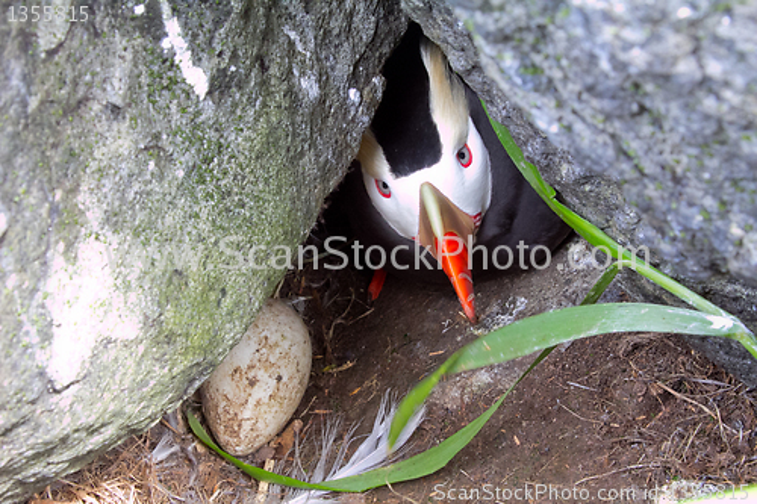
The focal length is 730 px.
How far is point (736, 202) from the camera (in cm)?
22.2
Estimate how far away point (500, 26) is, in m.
0.22
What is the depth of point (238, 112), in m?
0.27
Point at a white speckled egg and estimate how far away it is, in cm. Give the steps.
Pixel: (259, 380)
Opposite edges: (226, 450), (292, 309)
Apparent span = sqrt((292 - 226)^2 + (450 - 309)^2) = 156 px
Actual span: about 7.8 cm
Depth = focal length * actual span / apparent span = 730 * 7.8 / 156 = 36.5 cm
